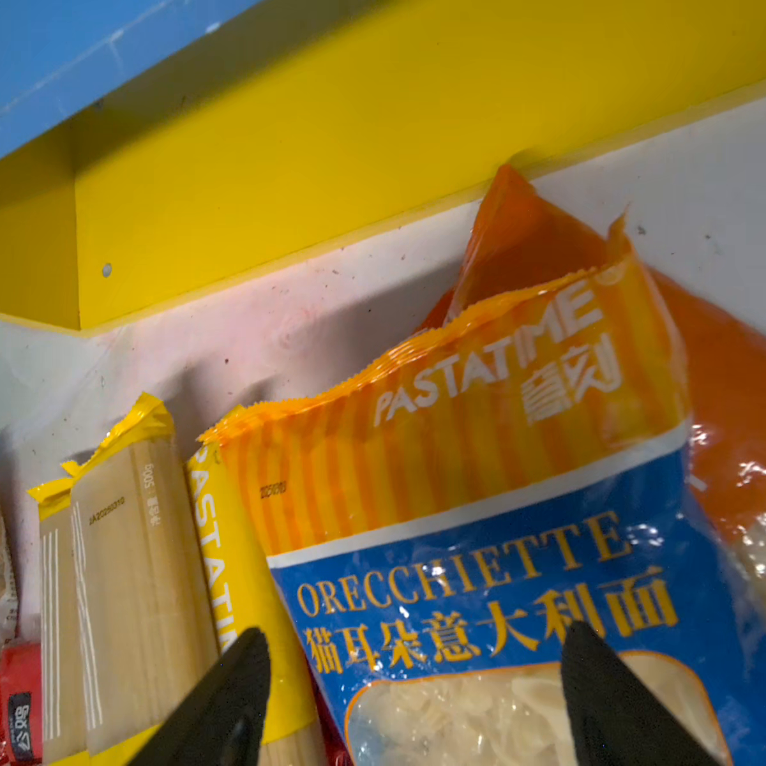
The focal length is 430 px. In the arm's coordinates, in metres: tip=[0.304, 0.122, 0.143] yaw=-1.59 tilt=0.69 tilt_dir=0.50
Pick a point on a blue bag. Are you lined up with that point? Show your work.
Blue bag: at (516, 530)
Going straight down, the gripper lands at: (456, 591)
Offset right in the image ≈ 0.020 m
Offset up in the image ≈ 0.019 m
Image right, in the arm's axes = (cos(yaw), sin(yaw)) = (cos(-1.59), sin(-1.59)) = (-0.019, -1.000)
Image up, in the arm's axes = (-sin(yaw), cos(yaw)) = (1.000, -0.019)
Move = offset right * image right + offset up * image up = 0.020 * (-0.019, -1.000) + 0.019 * (1.000, -0.019) = (0.019, -0.020) m
New position = tip + move = (0.304, 0.122) + (0.019, -0.020) = (0.323, 0.102) m
Length of the move = sqrt(0.019^2 + (-0.020)^2) = 0.028 m
Lined up (within 0.02 m)? 0.028 >= 0.02, so no
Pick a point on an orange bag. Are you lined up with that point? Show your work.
Orange bag: at (747, 398)
Going straight down, the gripper lands at: (456, 591)
Offset right in the image ≈ 0.091 m
Offset up in the image ≈ 0.057 m
Image right, in the arm's axes = (cos(yaw), sin(yaw)) = (cos(-1.59), sin(-1.59)) = (-0.019, -1.000)
Image up, in the arm's axes = (-sin(yaw), cos(yaw)) = (1.000, -0.019)
Move = offset right * image right + offset up * image up = 0.091 * (-0.019, -1.000) + 0.057 * (1.000, -0.019) = (0.055, -0.092) m
New position = tip + move = (0.304, 0.122) + (0.055, -0.092) = (0.359, 0.030) m
Length of the move = sqrt(0.055^2 + (-0.092)^2) = 0.107 m
Lined up (within 0.02 m)? 0.107 >= 0.02, so no
